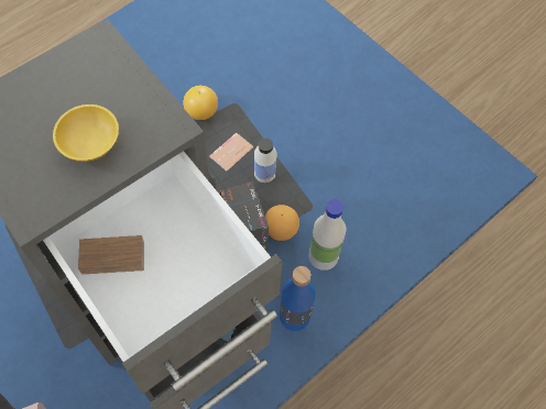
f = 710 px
**Question:** Which is nearer to us in this shot, the bowl @ (86, 132) or the bottle @ (328, 236)?
**Answer:** the bowl

**Question:** Can you tell if the point at (224, 157) is closer to the camera than the point at (115, 356)? Answer yes or no.
**Answer:** no

**Question:** Check: the point at (405, 206) nearer than 1 m to camera? Answer yes or no.
**Answer:** no

**Question:** Tell me how far into the scene the point at (135, 31) sits, measured from the camera. Round it.
**Answer:** 1.7 m

**Question:** How far would I have to move to get from the bottle @ (328, 236) to the bowl @ (86, 132) in a straight line? Round it.
**Answer:** 0.6 m

**Question:** Find how much deeper the point at (459, 301) is than the point at (263, 181) in this image. Round it.
**Answer:** 0.5 m

**Question:** What depth does the camera see the point at (259, 56) at? Round it.
**Answer:** 1.7 m

**Question:** Report the point-to-point distance between the point at (224, 157) and the point at (115, 356). Round it.
**Answer:** 0.5 m

